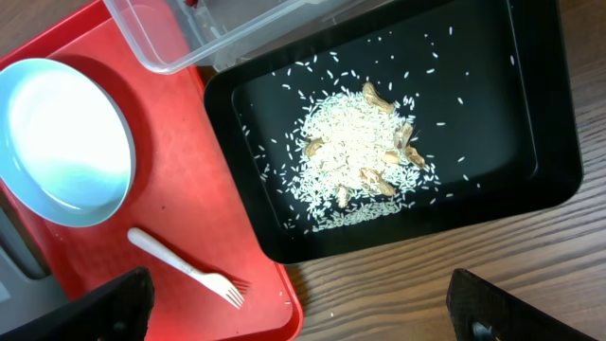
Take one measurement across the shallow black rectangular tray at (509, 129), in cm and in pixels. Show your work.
Physical span ≈ 27.3 cm
Edge pixels: (226, 159), (568, 82)
Apparent span = √((568 - 226)² + (159 - 82)²) = 351 px
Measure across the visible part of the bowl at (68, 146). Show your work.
Physical span ≈ 17.7 cm
Edge pixels: (67, 65), (67, 225)
Apparent span = 225 - 65 = 160 px
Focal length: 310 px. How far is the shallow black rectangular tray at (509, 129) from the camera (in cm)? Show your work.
Depth = focal length × physical span / apparent span = 310 × 27.3 / 351 = 24.1 cm
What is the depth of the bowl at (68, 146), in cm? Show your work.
Depth = focal length × physical span / apparent span = 310 × 17.7 / 160 = 34.3 cm
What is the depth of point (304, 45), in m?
0.258
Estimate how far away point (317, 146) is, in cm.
29.4
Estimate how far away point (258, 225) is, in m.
0.297
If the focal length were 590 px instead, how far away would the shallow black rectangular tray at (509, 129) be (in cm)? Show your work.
Depth = focal length × physical span / apparent span = 590 × 27.3 / 351 = 45.9 cm
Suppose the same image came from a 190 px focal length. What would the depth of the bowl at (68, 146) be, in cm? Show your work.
Depth = focal length × physical span / apparent span = 190 × 17.7 / 160 = 21.0 cm
